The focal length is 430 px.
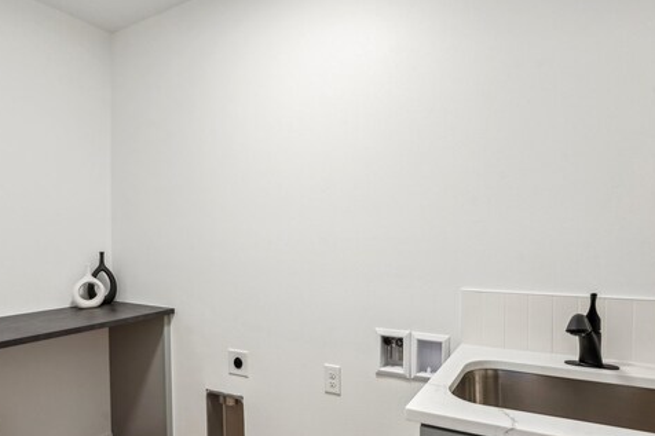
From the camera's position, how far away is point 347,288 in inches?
68.0

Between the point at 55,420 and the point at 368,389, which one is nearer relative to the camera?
the point at 368,389

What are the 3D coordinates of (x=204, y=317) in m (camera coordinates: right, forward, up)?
(-0.61, 2.14, -0.50)

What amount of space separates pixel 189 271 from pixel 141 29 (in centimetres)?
137

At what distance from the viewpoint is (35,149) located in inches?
86.9

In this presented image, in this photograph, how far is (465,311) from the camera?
1489mm

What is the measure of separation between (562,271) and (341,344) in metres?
0.86

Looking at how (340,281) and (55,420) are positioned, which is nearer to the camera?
(340,281)

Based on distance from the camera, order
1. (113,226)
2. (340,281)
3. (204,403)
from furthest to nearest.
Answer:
(113,226)
(204,403)
(340,281)

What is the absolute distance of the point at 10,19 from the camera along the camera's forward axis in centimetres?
213

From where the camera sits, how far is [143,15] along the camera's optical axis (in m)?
2.37

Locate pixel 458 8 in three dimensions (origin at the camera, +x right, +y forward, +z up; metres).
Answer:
(0.46, 1.55, 0.73)

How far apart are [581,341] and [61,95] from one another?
2.60 meters

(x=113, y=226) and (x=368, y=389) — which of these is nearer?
(x=368, y=389)

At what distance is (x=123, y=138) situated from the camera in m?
2.48

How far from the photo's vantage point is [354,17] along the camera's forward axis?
174cm

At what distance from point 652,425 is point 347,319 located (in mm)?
1005

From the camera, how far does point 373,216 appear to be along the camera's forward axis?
5.51ft

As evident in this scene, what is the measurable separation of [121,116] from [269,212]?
120cm

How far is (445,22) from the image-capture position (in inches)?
61.8

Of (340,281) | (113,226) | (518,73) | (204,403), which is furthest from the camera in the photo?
(113,226)

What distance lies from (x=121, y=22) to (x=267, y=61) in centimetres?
106

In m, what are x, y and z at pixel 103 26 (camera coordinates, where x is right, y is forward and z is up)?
(-1.26, 2.50, 1.08)
